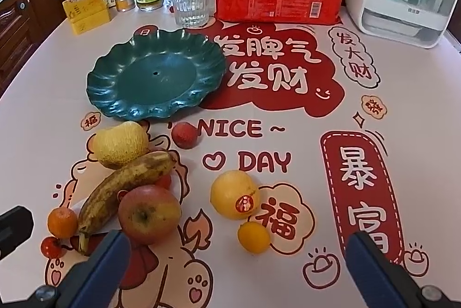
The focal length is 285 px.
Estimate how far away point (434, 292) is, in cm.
6.7
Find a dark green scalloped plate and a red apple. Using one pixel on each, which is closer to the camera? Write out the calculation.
Dark green scalloped plate: at (155, 77), depth: about 46.1 cm
Red apple: at (149, 213), depth: about 27.1 cm
Depths: 27.1 < 46.1
Closer: red apple
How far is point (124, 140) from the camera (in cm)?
31.4
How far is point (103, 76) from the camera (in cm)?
45.4
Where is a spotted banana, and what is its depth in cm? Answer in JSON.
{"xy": [125, 187], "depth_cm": 30.1}
